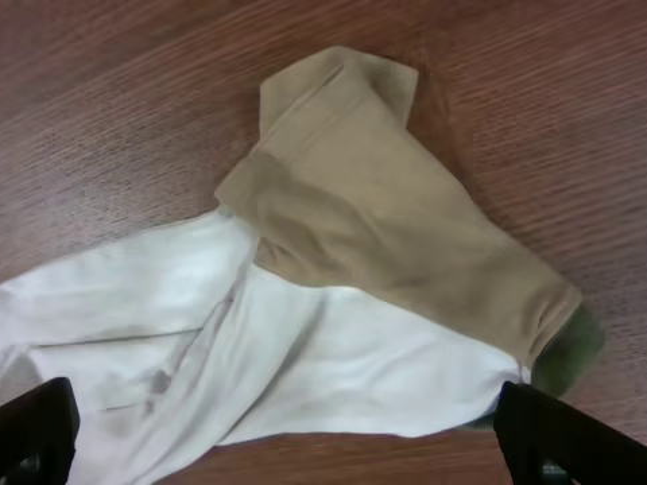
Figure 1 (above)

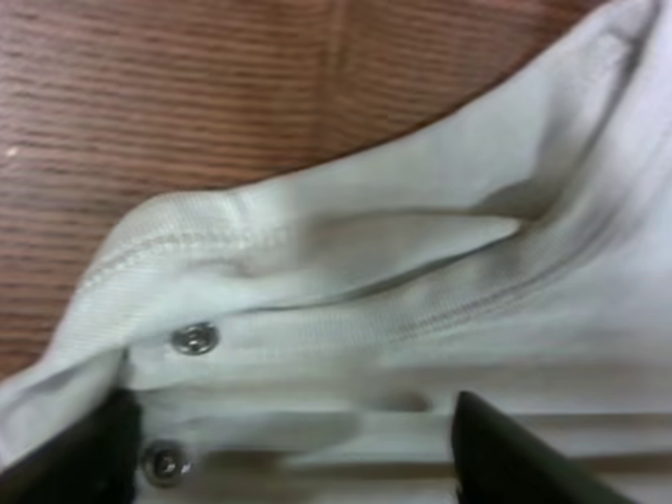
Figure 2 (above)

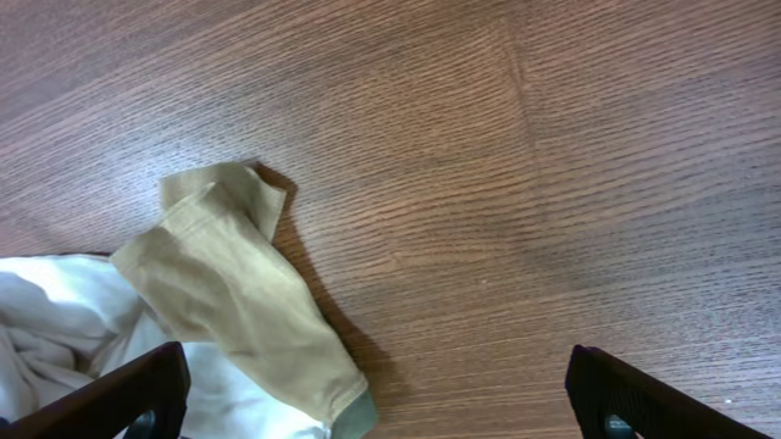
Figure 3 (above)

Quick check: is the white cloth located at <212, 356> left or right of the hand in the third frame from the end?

Left.

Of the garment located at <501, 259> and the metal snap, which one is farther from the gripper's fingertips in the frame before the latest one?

The garment.

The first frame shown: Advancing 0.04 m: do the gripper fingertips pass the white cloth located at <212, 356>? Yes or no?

No.

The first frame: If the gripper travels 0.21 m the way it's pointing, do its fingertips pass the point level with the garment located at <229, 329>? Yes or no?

Yes.

